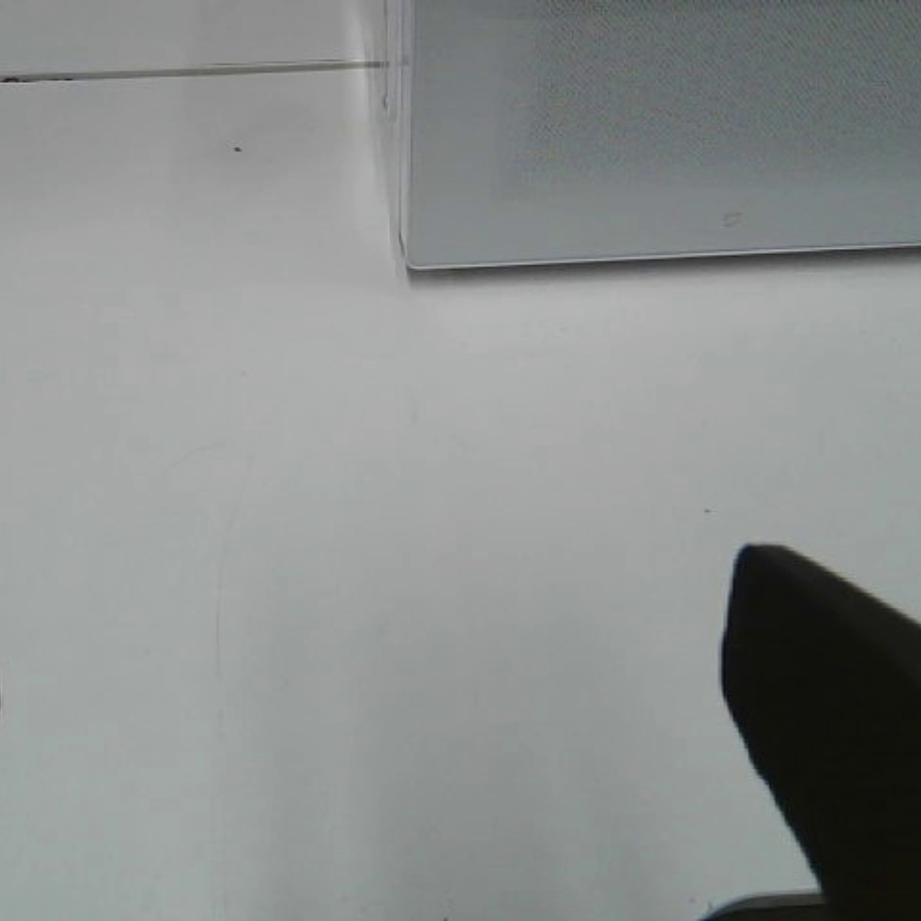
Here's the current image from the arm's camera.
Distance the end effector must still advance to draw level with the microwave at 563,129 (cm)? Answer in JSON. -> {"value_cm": 39.0}
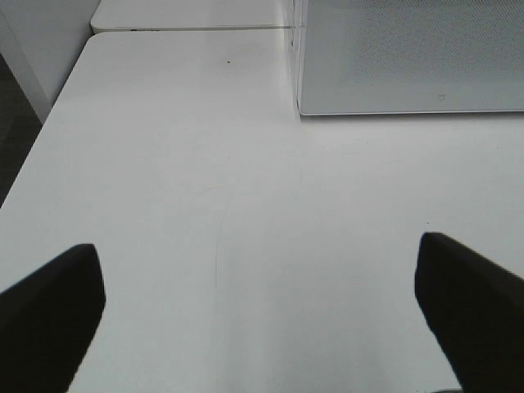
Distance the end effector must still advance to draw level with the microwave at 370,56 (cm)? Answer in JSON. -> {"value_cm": 38.6}
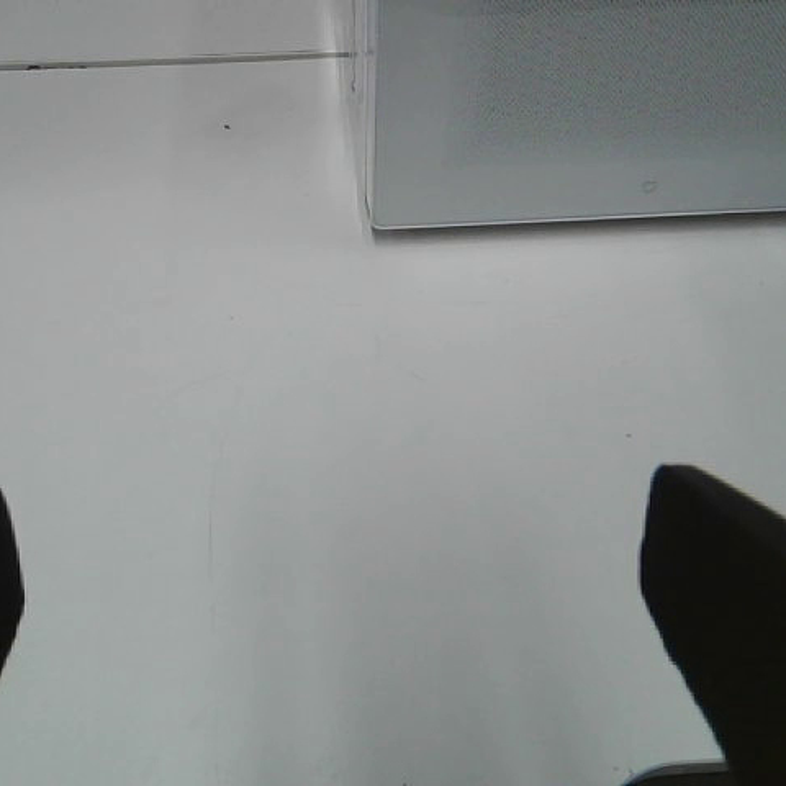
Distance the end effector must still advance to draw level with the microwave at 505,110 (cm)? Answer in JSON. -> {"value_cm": 39.0}
